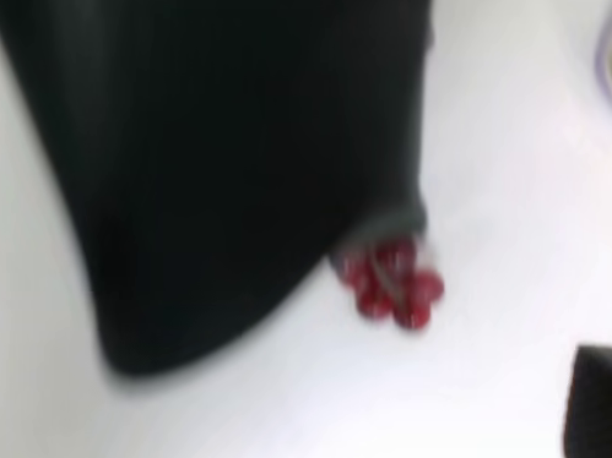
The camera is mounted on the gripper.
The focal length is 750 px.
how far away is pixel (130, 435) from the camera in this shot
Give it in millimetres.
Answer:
332 millimetres.
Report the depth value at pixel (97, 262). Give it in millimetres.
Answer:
337 millimetres.
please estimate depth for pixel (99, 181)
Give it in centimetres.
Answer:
33.2 centimetres.
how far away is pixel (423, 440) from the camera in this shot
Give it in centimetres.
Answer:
34.5 centimetres.
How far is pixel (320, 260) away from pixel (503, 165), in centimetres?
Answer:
9.5 centimetres.
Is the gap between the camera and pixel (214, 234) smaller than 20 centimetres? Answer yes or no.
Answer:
No.
